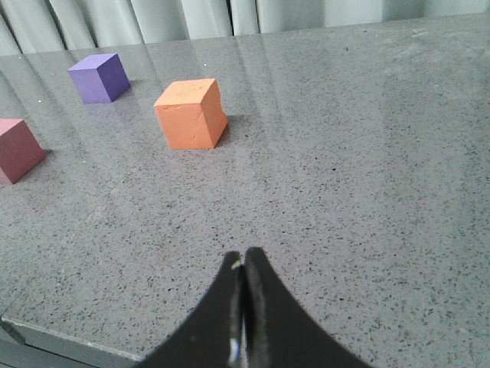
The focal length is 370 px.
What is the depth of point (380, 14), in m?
0.650
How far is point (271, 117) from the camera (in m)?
0.471
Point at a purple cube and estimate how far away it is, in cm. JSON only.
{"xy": [99, 77], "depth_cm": 61.1}
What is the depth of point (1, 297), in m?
0.331
